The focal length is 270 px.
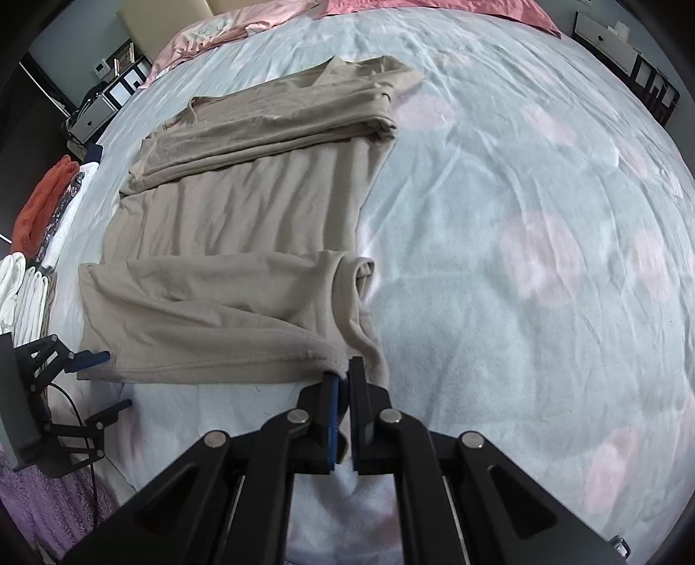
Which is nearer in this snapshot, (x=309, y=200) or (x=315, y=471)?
(x=315, y=471)

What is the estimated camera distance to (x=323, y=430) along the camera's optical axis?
7.4 cm

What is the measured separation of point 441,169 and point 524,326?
0.13 meters

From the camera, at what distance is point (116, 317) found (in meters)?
0.20

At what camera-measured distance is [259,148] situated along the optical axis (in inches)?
8.88

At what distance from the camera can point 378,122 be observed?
18.9 centimetres

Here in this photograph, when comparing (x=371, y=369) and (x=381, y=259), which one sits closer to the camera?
(x=371, y=369)

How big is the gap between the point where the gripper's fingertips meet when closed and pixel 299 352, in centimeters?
2.5

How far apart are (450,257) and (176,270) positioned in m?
0.21

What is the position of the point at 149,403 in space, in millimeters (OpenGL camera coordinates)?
(-176, -100, -178)

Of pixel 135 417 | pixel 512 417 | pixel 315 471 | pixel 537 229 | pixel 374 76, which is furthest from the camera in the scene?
pixel 374 76

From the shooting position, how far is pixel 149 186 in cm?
25.7

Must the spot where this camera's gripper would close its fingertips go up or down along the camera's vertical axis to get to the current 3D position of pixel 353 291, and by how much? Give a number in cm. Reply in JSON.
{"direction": "up", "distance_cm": 3.7}

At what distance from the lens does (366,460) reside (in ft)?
0.21

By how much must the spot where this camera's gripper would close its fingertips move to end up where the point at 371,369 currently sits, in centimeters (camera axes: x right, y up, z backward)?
(1.4, -0.6, -1.5)

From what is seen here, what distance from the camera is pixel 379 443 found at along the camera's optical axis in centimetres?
7.1

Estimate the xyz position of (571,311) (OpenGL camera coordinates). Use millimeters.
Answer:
(151, -12, -129)

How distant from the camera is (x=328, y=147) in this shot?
0.21m

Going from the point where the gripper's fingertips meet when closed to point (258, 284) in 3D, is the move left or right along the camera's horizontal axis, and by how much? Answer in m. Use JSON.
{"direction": "left", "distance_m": 0.057}

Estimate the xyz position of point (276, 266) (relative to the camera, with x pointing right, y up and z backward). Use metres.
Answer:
(-0.043, 0.017, -0.166)

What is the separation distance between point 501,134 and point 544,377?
21.0 cm

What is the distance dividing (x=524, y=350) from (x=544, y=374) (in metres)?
0.02

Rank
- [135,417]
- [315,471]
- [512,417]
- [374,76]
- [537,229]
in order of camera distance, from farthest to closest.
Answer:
1. [374,76]
2. [135,417]
3. [537,229]
4. [512,417]
5. [315,471]

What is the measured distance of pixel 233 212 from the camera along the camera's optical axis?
21.0 cm

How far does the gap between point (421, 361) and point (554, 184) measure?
185mm

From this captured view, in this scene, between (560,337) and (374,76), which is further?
(374,76)

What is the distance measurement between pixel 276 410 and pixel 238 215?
6.14 inches
